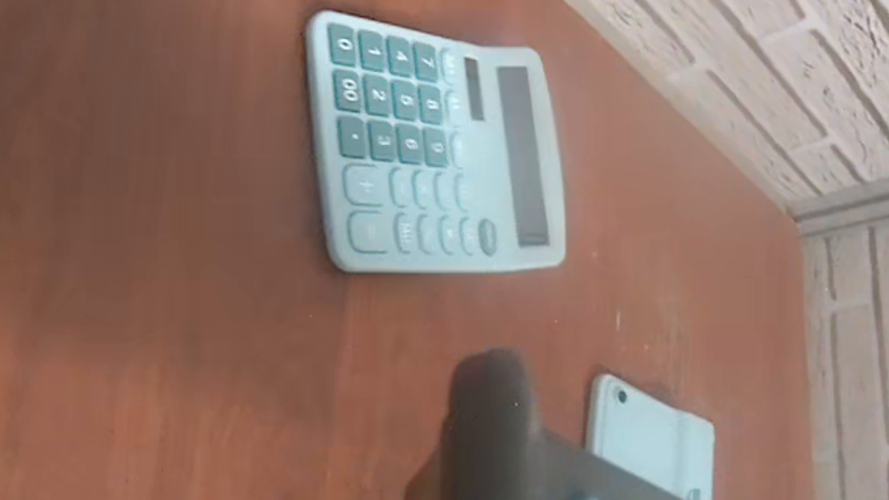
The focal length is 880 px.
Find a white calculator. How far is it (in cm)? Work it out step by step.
Location: (430, 115)
Endpoints: (429, 37), (445, 272)
Apparent size = sqrt((445 - 429)^2 + (272 - 37)^2) = 236 px
True size ≈ 11.7 cm
Depth = focal length * true size / apparent size = 880 * 11.7 / 236 = 43.6 cm
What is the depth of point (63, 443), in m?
0.31
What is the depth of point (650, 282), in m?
0.65
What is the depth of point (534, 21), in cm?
58.5
